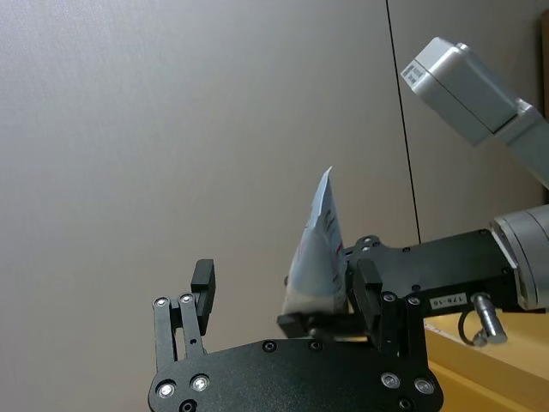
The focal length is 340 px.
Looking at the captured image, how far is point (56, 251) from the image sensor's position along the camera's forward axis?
0.342m

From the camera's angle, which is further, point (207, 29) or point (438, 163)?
point (438, 163)

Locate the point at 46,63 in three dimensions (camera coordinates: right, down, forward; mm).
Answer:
(-220, -140, 324)

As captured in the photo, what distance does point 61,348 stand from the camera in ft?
1.153

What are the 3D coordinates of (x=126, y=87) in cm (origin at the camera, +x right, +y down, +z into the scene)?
(-15.8, -12.8, 36.0)

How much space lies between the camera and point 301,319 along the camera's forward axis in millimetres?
228

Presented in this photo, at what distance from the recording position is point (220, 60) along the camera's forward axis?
40.7cm

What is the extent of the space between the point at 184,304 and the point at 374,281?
91 millimetres

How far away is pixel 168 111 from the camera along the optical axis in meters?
0.383

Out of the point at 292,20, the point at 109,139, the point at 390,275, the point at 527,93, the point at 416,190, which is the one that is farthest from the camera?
the point at 527,93

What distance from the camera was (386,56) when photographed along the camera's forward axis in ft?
1.754

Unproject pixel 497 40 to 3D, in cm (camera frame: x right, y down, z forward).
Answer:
(45.4, -33.8, 67.6)

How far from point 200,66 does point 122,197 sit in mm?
176

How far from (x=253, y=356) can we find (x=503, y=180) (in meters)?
0.807

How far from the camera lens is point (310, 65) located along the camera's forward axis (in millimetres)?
468

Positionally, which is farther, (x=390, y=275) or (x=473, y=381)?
(x=473, y=381)

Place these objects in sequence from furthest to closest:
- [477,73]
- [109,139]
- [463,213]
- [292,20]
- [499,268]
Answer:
1. [463,213]
2. [292,20]
3. [109,139]
4. [499,268]
5. [477,73]

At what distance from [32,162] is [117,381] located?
25.6 cm

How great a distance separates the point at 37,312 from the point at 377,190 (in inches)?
19.02

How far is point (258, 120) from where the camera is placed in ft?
1.438

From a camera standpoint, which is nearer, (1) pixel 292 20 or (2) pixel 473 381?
(2) pixel 473 381

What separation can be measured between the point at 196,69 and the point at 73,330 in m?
0.320

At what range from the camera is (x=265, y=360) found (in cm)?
12.6
